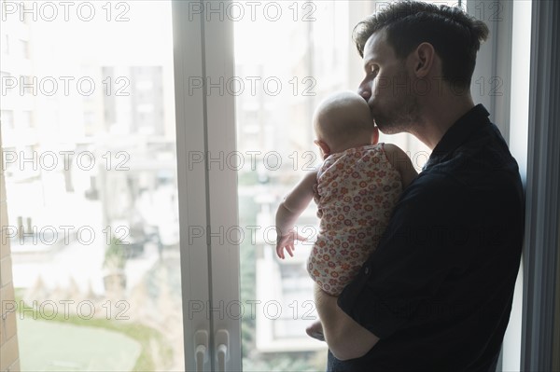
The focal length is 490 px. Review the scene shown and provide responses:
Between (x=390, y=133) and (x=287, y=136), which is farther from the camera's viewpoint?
(x=287, y=136)

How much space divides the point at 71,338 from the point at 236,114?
2.77ft

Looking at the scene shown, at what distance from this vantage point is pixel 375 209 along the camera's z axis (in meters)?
1.08

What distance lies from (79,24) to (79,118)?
265mm

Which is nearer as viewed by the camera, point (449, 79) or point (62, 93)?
point (449, 79)

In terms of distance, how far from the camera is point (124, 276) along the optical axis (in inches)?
57.7

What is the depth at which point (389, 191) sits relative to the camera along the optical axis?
1.09 m

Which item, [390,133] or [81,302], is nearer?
[390,133]

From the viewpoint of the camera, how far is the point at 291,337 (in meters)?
1.53

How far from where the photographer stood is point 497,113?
1450mm

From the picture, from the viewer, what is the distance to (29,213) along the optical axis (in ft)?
4.70

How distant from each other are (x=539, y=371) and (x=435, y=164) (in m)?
0.75

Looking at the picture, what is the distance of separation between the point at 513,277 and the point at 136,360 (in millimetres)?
1105

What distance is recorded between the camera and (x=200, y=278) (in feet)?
4.76

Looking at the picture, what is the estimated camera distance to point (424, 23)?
3.68ft

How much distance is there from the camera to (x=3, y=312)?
1.43 meters

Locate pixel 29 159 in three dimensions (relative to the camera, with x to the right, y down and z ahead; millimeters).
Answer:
(-725, -76, 1417)

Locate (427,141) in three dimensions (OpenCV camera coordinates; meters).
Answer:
(0.36, -0.11, 1.21)

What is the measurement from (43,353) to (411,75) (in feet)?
4.37

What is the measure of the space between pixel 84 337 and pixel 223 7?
106cm

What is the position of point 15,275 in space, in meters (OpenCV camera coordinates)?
(-0.78, 0.27, 1.45)
